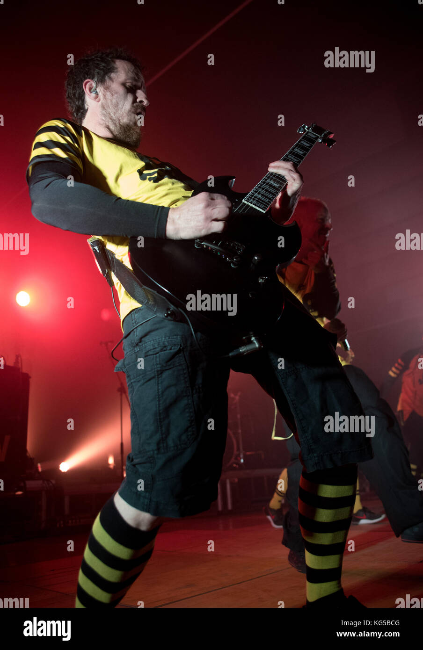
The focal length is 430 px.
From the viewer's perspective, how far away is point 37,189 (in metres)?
1.05

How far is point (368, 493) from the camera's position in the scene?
736 cm

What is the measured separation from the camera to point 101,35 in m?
3.71

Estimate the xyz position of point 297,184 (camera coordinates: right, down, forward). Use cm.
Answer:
(27, -44, 136)

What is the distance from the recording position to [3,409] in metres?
5.08

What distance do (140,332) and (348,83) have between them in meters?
4.44

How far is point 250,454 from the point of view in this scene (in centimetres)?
827

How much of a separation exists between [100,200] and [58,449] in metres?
8.03

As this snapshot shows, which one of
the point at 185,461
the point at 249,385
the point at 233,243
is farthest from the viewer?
the point at 249,385

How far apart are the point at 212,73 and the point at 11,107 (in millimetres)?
2035

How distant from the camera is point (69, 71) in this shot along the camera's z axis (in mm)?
1623

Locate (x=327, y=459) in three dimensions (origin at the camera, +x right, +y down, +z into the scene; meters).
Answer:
(0.31, 0.36, 1.14)

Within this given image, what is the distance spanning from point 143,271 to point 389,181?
6.00 meters

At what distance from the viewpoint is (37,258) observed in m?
6.95

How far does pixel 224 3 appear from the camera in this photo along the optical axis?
3535 millimetres

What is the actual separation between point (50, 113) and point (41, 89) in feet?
1.22

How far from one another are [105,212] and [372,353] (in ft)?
31.3

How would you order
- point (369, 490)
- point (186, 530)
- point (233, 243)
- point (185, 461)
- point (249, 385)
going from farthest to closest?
1. point (249, 385)
2. point (369, 490)
3. point (186, 530)
4. point (233, 243)
5. point (185, 461)

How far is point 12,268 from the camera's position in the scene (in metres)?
6.95

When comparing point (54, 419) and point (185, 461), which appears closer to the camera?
point (185, 461)

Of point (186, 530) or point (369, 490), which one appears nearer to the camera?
point (186, 530)

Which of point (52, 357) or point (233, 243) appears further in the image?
point (52, 357)

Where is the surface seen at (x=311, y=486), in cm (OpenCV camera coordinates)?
(29, 46, 122)
